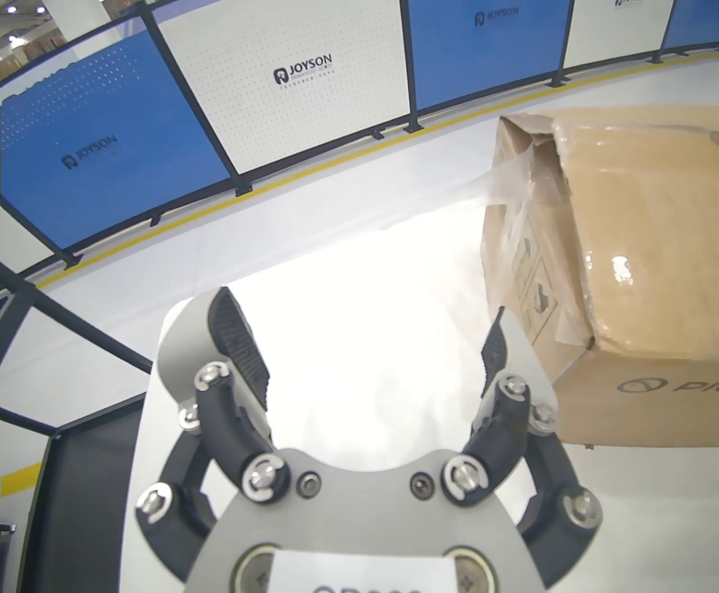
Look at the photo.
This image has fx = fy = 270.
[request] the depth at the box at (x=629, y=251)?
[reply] The camera is 12.2 cm from the box at (x=629, y=251).
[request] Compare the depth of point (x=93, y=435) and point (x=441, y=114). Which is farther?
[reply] I think point (x=441, y=114).
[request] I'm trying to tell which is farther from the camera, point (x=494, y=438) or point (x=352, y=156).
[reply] Point (x=352, y=156) is the farther one.
